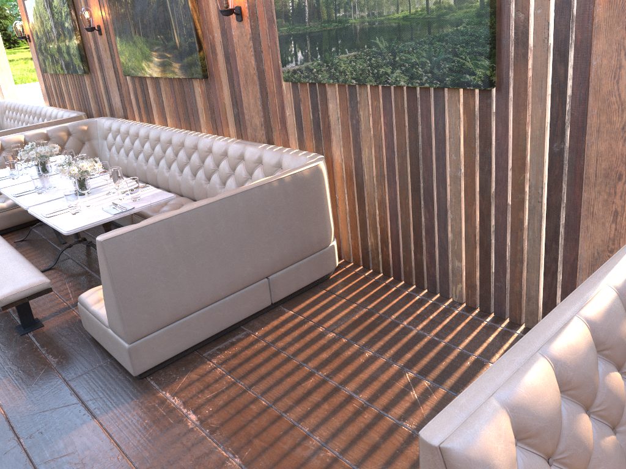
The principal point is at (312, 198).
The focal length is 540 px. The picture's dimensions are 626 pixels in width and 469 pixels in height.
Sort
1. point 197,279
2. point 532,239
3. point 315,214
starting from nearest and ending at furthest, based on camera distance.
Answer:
point 532,239 → point 197,279 → point 315,214

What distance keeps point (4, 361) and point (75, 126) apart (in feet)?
12.0

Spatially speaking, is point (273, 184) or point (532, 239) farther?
point (273, 184)

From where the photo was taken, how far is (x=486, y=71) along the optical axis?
8.87 ft

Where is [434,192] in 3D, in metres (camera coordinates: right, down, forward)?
(0.74, -0.03, 3.28)

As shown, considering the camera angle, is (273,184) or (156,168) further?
(156,168)

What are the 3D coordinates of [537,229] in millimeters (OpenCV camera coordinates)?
(1175, 167, 2829)

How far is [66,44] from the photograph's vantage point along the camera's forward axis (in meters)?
6.84

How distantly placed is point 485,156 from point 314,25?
1403 mm

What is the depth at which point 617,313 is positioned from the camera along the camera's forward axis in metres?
1.71

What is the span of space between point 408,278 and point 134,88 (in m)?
3.87

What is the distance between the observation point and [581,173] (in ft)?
8.44

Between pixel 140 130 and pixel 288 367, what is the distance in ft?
11.8

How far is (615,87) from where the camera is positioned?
7.68ft

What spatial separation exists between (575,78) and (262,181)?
179cm

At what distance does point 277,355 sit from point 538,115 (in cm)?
188

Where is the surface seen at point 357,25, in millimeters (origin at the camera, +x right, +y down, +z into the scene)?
(268, -1029, 3230)

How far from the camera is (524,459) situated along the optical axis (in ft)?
4.45

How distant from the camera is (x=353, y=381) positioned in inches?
110

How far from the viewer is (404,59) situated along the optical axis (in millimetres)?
3054

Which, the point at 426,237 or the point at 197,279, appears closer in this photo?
the point at 197,279

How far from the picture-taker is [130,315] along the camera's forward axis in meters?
2.84

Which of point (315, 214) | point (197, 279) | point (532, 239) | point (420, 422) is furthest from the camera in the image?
point (315, 214)
